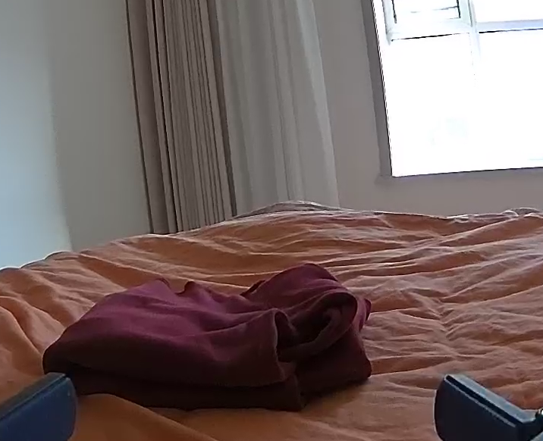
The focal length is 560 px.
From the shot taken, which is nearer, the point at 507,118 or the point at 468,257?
the point at 468,257

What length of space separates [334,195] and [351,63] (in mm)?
718

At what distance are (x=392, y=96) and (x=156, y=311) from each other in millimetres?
2711

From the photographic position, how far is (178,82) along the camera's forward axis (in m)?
3.10

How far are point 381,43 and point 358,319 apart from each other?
2.68 m

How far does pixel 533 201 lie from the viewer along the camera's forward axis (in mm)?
2730

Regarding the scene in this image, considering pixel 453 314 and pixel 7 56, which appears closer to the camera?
pixel 453 314

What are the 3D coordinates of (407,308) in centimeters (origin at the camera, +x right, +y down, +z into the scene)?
(14.7, 9.4, 59.1)

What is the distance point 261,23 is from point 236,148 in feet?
2.32

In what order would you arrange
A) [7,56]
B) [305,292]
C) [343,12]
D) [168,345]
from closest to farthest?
1. [168,345]
2. [305,292]
3. [7,56]
4. [343,12]

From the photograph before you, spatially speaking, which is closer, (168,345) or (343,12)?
(168,345)

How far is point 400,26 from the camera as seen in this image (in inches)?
128.40

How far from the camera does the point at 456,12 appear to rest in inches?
123.67

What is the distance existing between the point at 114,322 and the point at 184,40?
2.89 m

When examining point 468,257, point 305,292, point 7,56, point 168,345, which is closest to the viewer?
point 168,345

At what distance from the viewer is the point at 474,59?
307.2 cm

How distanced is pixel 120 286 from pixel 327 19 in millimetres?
2512

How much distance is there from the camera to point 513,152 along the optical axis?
3051 mm

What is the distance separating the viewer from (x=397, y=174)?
2923 mm

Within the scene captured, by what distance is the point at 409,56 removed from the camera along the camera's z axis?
3171 mm

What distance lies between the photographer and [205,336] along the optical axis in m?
0.40

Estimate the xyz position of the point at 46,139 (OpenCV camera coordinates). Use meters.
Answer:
(-1.021, -0.378, 2.412)

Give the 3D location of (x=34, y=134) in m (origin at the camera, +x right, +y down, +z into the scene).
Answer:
(-1.049, -0.390, 2.334)
